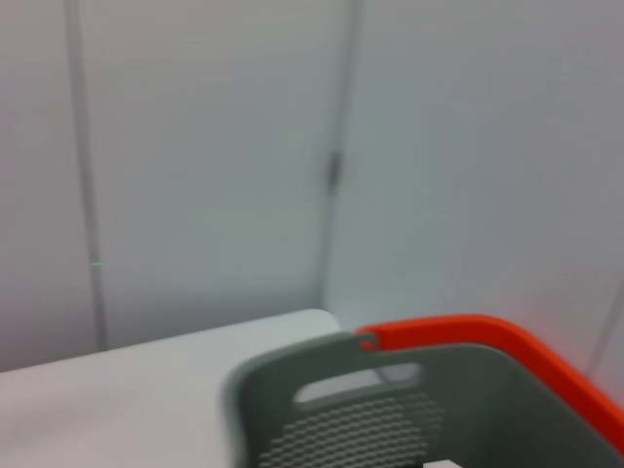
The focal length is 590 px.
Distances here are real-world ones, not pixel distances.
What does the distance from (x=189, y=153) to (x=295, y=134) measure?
12.8 cm

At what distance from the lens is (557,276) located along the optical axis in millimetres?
474

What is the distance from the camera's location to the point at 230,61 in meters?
0.65

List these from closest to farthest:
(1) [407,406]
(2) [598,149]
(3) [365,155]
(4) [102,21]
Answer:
(2) [598,149], (1) [407,406], (4) [102,21], (3) [365,155]

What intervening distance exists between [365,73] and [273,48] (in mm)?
110

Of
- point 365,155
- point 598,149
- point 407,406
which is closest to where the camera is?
point 598,149

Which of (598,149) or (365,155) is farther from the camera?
(365,155)

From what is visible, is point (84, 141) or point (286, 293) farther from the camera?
point (286, 293)

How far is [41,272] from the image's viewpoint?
714 mm

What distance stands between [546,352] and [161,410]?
15.31 inches

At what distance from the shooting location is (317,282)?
83.8cm

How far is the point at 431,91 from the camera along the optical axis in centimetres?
61.0

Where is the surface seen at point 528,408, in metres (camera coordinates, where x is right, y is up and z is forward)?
(0.174, -0.141, 0.490)

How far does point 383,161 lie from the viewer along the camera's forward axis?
70.3cm

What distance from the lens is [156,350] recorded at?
705 mm

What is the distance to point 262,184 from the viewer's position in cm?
73.8

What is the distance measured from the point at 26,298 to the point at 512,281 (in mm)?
564

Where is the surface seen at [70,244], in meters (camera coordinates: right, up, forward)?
(-0.293, -0.008, 0.707)

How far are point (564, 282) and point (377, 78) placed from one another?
328mm

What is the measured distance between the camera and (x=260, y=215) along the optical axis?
0.76 m

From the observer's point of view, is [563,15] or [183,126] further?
[183,126]

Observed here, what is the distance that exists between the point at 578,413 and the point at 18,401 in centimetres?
54.0

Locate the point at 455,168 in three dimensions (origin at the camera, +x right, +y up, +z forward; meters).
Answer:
(0.137, 0.069, 0.587)
